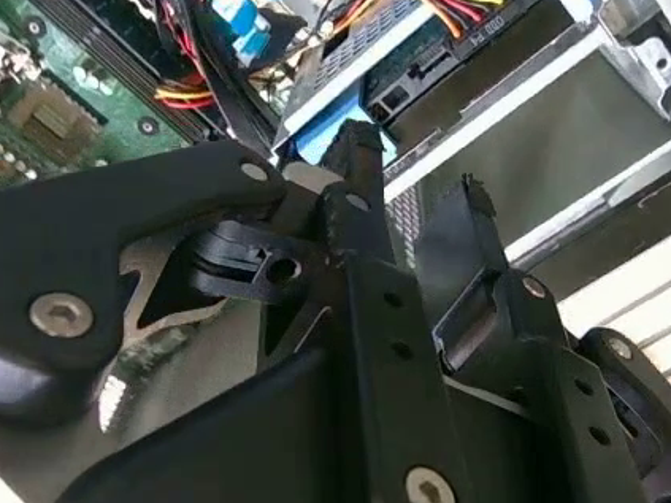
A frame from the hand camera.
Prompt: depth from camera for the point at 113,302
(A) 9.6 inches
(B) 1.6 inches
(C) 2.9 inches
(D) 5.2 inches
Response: C

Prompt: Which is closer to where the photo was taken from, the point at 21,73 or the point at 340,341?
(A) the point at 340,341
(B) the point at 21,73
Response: A

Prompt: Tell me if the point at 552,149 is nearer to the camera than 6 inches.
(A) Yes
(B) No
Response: B

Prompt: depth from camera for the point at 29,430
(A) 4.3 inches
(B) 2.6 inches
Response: B

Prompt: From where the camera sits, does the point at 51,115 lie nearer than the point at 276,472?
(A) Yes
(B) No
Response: B

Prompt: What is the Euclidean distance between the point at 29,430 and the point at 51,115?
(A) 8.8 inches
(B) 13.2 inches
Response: B

